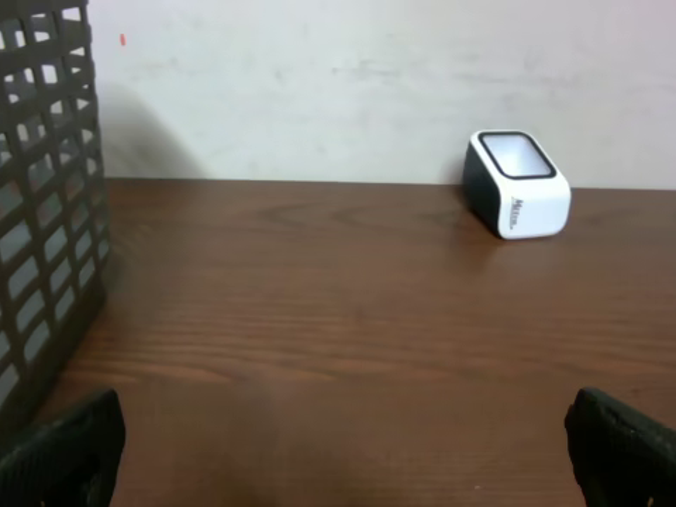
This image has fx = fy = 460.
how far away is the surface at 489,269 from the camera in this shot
Approx. 45.5cm

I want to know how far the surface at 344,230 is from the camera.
Approx. 51.2cm

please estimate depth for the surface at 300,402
Approx. 30.8cm

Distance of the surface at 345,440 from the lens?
Approx. 28.5cm

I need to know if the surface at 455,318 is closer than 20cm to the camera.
No

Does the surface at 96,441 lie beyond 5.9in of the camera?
No

